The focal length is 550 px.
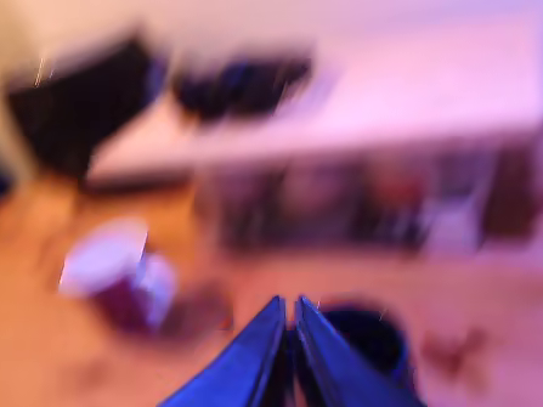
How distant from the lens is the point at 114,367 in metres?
0.539

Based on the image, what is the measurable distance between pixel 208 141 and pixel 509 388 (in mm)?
376

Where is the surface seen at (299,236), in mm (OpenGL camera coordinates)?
(30, -35, -589)

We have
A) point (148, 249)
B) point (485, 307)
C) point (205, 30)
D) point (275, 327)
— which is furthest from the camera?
point (205, 30)

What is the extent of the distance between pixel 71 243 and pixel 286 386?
2.429 ft

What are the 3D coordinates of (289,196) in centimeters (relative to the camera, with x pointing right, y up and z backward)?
(1.9, 0.8, -56.5)

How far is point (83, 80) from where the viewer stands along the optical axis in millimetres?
783

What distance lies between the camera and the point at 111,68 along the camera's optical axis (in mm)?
819

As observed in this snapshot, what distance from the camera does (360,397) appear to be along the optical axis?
0.085 m

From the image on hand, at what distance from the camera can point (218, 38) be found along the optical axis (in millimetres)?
885

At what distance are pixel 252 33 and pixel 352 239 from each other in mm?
431

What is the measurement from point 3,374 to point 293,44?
1.894ft

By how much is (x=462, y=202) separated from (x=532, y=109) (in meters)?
0.103

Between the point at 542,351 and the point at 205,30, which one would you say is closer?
the point at 542,351

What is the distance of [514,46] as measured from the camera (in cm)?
58.1

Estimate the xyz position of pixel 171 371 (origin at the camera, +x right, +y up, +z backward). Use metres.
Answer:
(-0.091, -0.154, -0.513)

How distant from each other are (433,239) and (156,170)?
294 mm

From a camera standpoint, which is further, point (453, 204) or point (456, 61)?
point (456, 61)

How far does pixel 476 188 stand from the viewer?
0.519 m

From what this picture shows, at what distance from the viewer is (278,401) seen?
111 millimetres

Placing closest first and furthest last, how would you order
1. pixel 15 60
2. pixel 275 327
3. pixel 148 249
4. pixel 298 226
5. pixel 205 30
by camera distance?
pixel 275 327, pixel 298 226, pixel 148 249, pixel 205 30, pixel 15 60

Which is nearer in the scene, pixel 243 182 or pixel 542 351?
pixel 542 351

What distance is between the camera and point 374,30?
75.7 centimetres
